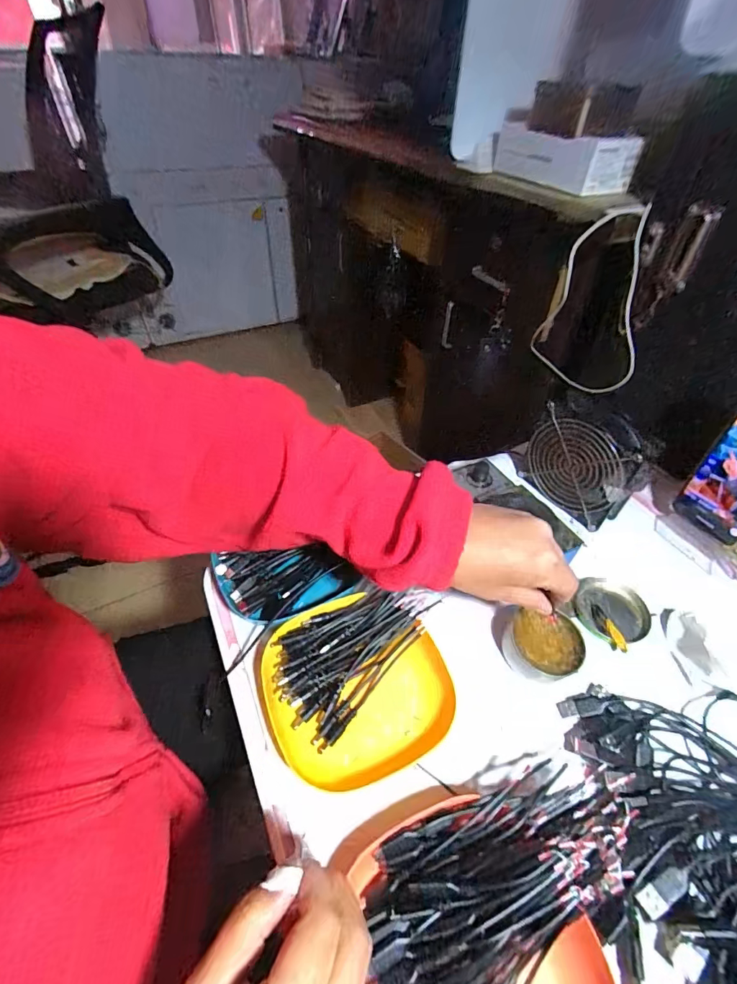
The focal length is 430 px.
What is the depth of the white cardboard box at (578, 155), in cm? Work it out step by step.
Endpoints: (494, 152), (635, 168)
Real size ≈ 19.4 cm
Size in pixels = √((635 - 494)² + (168 - 152)²) = 142 px
Distance = focal length × real size / size in pixels = 430 × 19.4 / 142 = 58.7 cm
